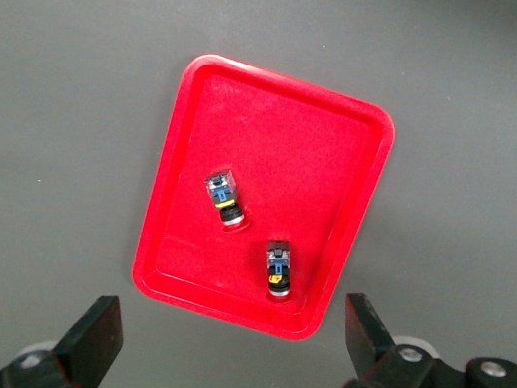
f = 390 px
Along the gripper's pointing direction, how far is the fingertip plane from the red tray near [295, 140]?
[1] 337 mm [2] 654 mm [3] 174 mm [4] 90 mm
Answer: [1]
What lateral and vertical jog brings the TCP onto the line toward the red tray near [295, 140]?
[1] left by 56 mm; down by 76 mm [2] right by 56 mm; up by 76 mm [3] left by 56 mm; up by 76 mm [4] right by 56 mm; down by 76 mm
Answer: [2]
